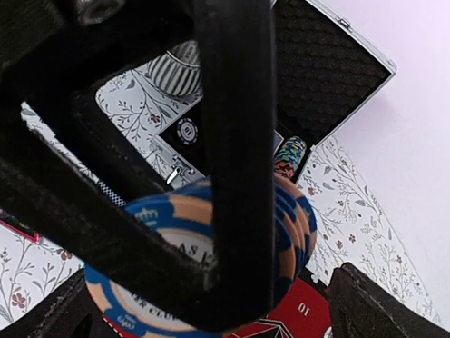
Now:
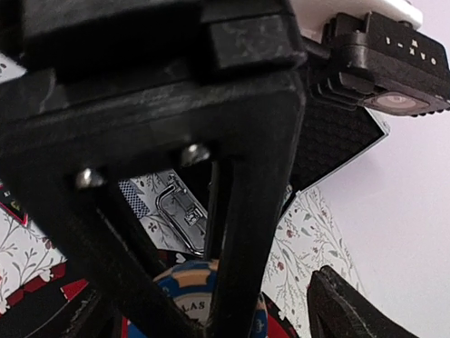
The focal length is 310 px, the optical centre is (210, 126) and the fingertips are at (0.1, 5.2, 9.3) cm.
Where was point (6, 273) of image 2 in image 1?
[29, 293]
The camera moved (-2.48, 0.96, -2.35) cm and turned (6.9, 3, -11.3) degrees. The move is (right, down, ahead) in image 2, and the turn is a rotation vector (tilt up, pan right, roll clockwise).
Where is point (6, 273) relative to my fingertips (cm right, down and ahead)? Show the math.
In image 1: (29, 293)
Lens distortion: too large to triangulate
Depth by eye ≈ 23.9 cm
Right of the camera ≈ -20.5 cm
Down from the camera ≈ 14.7 cm
Offset = (right, down, depth) - fingertips = (-20.5, 14.7, 23.9) - (0.1, 5.2, 9.3) = (-20.6, 9.5, 14.6) cm
Would the fingertips close on that exact spot? no
